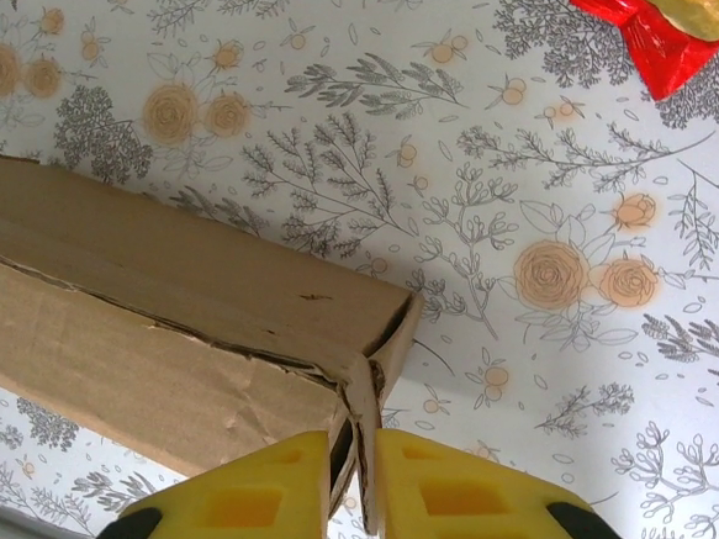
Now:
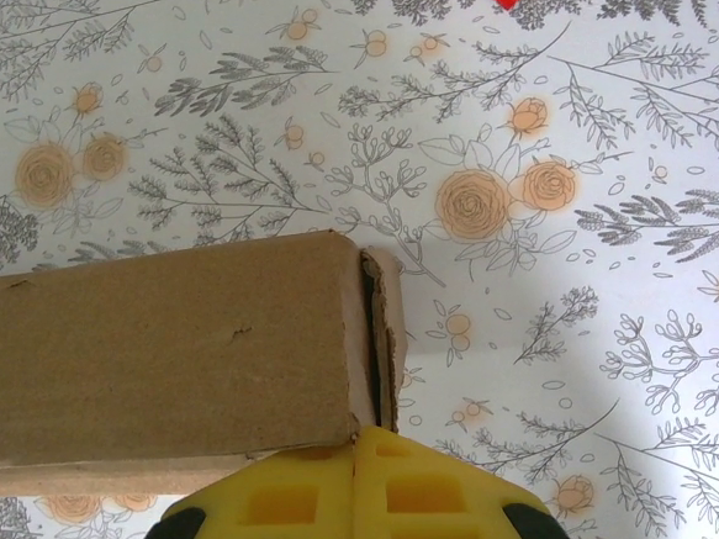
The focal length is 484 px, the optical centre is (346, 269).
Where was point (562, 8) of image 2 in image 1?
[712, 116]
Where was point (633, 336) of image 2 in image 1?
[653, 444]
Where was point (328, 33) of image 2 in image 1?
[471, 66]
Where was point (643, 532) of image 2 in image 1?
out of view
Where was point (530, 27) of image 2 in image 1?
[671, 125]
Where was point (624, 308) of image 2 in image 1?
[655, 417]
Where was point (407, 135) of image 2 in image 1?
[512, 189]
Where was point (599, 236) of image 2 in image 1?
[658, 345]
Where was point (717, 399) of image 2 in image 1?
[709, 526]
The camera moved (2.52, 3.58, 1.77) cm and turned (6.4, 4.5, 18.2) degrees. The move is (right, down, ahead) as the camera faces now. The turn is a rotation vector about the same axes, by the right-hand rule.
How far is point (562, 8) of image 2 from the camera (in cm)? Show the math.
In image 1: (712, 116)
Lens distortion: small
With the camera's turn undone = (712, 116) rotated by (-6.4, -4.5, -18.2) degrees = (593, 88)
Shift in y = 88 − 8 = 80 px
Pixels from centre = 88 − 269 = -181 px
Depth = (focal length × move down − pixels from centre × move ahead) ÷ shift = (484 × 3.58 − (-181) × 1.77) ÷ 80 = (1732.72 − (-320.37)) ÷ 80 = 2053.09 ÷ 80 = 25.7 cm
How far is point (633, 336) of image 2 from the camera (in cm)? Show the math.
In image 1: (653, 444)
Lens distortion: small
With the camera's turn undone = (653, 444) rotated by (-6.4, -4.5, -18.2) degrees = (658, 397)
Shift in y = 397 − 336 = 61 px
Pixels from centre = 397 − 269 = 128 px
Depth = (focal length × move down − pixels from centre × move ahead) ÷ shift = (484 × 3.58 − 128 × 1.77) ÷ 61 = (1732.72 − 226.56) ÷ 61 = 1506.16 ÷ 61 = 24.7 cm
